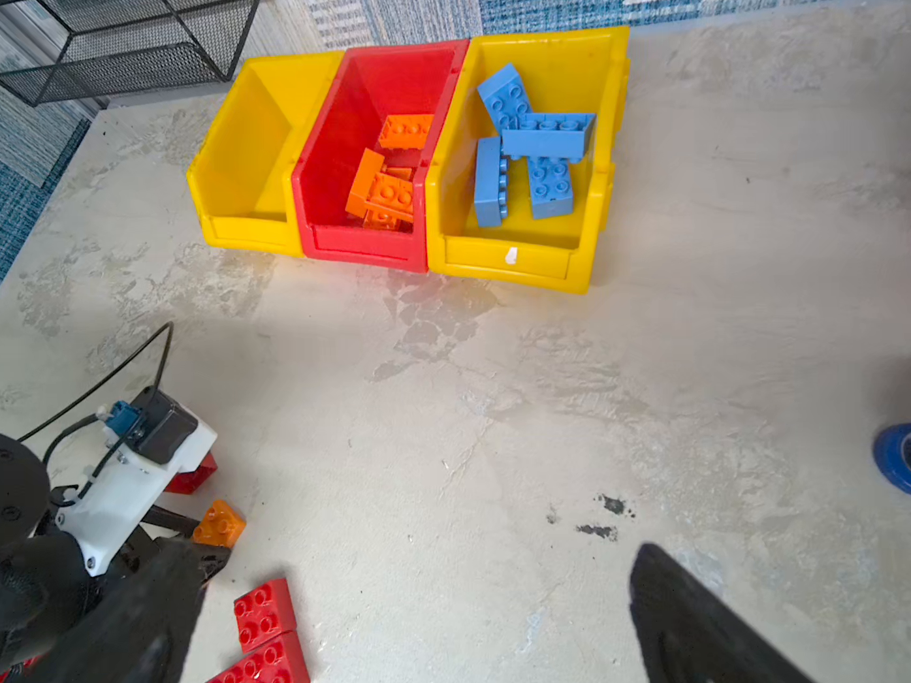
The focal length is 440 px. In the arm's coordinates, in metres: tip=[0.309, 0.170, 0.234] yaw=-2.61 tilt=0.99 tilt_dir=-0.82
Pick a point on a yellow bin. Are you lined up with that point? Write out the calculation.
Yellow bin: pixel (572, 65)
Going straight down, the gripper lands at: (516, 576)
Gap right in the picture ≈ 0.087 m
Gap up in the picture ≈ 0.329 m
Picture right, in the arm's axes = (cos(yaw), sin(yaw)) = (cos(-2.61), sin(-2.61)) = (-0.862, -0.507)
Picture up, in the arm's axes = (-sin(yaw), cos(yaw)) = (0.507, -0.862)
Move = gap right × picture right + gap up × picture up = 0.087 × (-0.862, -0.507) + 0.329 × (0.507, -0.862) = (0.092, -0.328) m
Target = tip + move = (0.309, 0.170) + (0.092, -0.328) = (0.401, -0.158) m
Distance to move = √(0.092² + (-0.328)²) = 0.341 m
Lined up (within 0.02 m)? 0.341 ≥ 0.02, so no
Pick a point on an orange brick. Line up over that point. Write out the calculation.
Orange brick: pixel (406, 130)
Going straight down, the gripper lands at: (516, 576)
Gap right in the picture ≈ -0.063 m
Gap up in the picture ≈ 0.364 m
Picture right, in the arm's axes = (cos(yaw), sin(yaw)) = (cos(-2.61), sin(-2.61)) = (-0.862, -0.507)
Picture up, in the arm's axes = (-sin(yaw), cos(yaw)) = (0.507, -0.862)
Move = gap right × picture right + gap up × picture up = -0.063 × (-0.862, -0.507) + 0.364 × (0.507, -0.862) = (0.239, -0.282) m
Target = tip + move = (0.309, 0.170) + (0.239, -0.282) = (0.548, -0.112) m
Distance to move = √(0.239² + (-0.282)²) = 0.370 m
Lined up before the move (within 0.02 m)? 0.370 ≥ 0.02, so no
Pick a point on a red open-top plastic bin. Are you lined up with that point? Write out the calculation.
Red open-top plastic bin: pixel (402, 79)
Going straight down, the gripper lands at: (516, 576)
Gap right in the picture ≈ -0.054 m
Gap up in the picture ≈ 0.380 m
Picture right, in the arm's axes = (cos(yaw), sin(yaw)) = (cos(-2.61), sin(-2.61)) = (-0.862, -0.507)
Picture up, in the arm's axes = (-sin(yaw), cos(yaw)) = (0.507, -0.862)
Move = gap right × picture right + gap up × picture up = -0.054 × (-0.862, -0.507) + 0.380 × (0.507, -0.862) = (0.239, -0.300) m
Target = tip + move = (0.309, 0.170) + (0.239, -0.300) = (0.548, -0.130) m
Distance to move = √(0.239² + (-0.300)²) = 0.384 m
Lined up (within 0.02 m)? 0.384 ≥ 0.02, so no
